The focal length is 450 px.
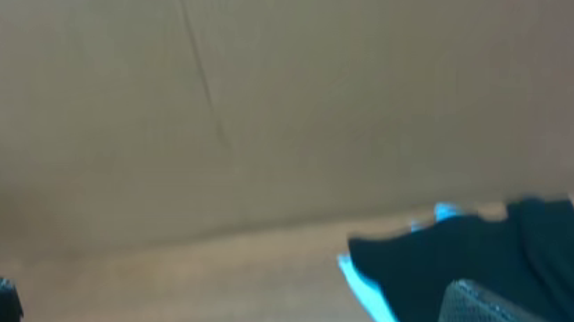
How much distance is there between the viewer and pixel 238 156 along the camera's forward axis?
0.68 meters

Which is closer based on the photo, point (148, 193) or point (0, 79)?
point (0, 79)

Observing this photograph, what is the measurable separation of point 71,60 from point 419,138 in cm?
49.5

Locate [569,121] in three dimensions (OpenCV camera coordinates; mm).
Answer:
(395, -58, 686)

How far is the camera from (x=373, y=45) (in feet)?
1.89

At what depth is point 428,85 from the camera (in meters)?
0.62

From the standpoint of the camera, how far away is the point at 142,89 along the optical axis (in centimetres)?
58.5

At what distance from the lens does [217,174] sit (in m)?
0.69

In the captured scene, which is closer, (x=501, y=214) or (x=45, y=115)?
(x=45, y=115)

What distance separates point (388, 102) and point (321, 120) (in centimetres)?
9.3

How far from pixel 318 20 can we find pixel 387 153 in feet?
0.80

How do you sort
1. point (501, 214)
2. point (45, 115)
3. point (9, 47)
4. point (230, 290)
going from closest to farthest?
point (9, 47) → point (45, 115) → point (230, 290) → point (501, 214)

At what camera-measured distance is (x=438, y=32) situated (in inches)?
22.67

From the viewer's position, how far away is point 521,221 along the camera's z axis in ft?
2.25

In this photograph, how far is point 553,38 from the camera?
0.60 meters

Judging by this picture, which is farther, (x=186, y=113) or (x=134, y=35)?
(x=186, y=113)

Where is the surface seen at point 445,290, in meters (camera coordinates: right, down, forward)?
(0.199, 0.165, 0.614)

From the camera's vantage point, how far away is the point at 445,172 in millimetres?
731

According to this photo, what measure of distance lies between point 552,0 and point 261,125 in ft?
1.26

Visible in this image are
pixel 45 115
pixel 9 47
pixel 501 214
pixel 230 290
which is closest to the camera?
pixel 9 47

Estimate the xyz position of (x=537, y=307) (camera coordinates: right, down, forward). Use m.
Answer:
(0.294, 0.174, 0.585)

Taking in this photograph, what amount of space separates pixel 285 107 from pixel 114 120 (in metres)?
0.24

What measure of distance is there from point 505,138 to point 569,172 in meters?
0.14
